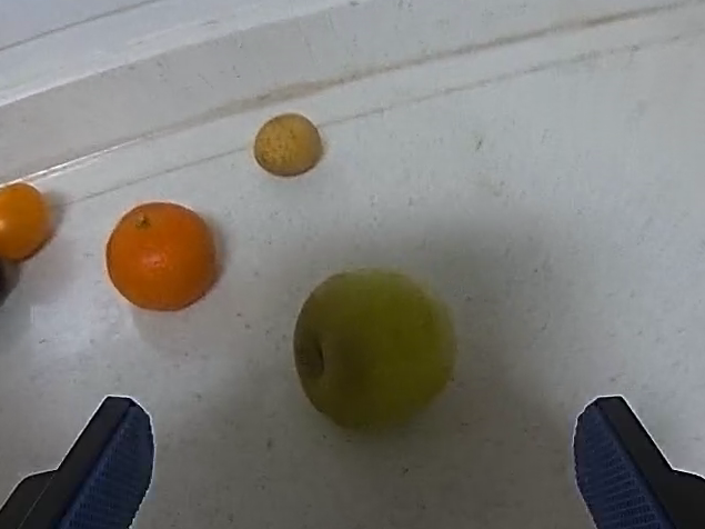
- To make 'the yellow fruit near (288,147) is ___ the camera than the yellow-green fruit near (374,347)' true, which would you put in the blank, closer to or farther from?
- Farther from.
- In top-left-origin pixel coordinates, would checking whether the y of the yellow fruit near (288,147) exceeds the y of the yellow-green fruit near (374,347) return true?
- No.
